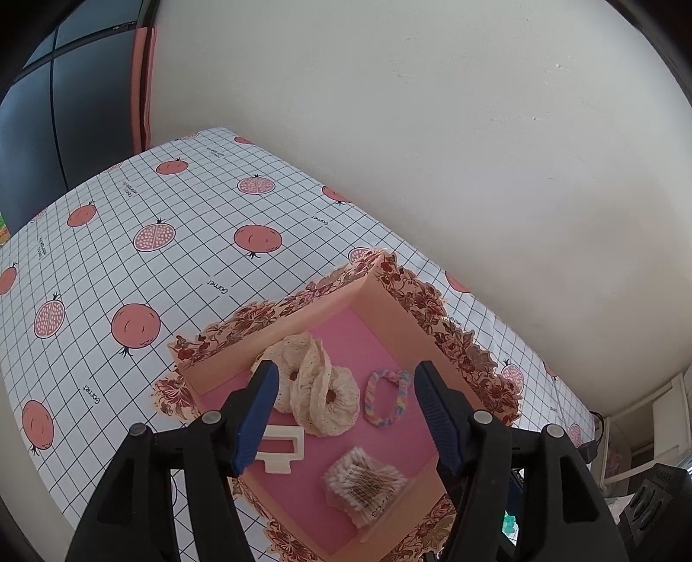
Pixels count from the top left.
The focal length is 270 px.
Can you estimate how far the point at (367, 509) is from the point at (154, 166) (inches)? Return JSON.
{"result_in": 25}
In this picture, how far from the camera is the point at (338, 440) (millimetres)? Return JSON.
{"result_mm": 241}
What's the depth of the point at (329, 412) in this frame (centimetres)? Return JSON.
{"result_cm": 25}
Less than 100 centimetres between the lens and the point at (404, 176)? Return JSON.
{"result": true}
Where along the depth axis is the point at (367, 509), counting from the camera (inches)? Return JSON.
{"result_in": 7}
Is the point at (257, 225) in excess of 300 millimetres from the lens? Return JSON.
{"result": true}
